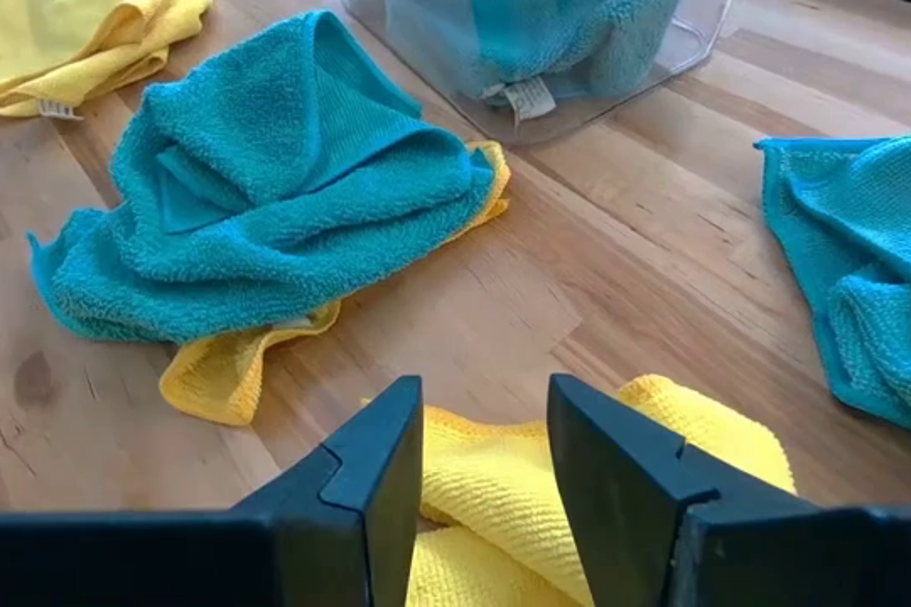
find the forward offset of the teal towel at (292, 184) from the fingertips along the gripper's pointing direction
The teal towel at (292, 184): 14.5 cm.
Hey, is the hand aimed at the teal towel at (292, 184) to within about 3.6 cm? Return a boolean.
False
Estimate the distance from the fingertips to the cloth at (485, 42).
21.9 cm in a straight line.
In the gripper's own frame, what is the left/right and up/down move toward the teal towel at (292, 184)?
Go 7.3 cm left and 2.2 cm up.
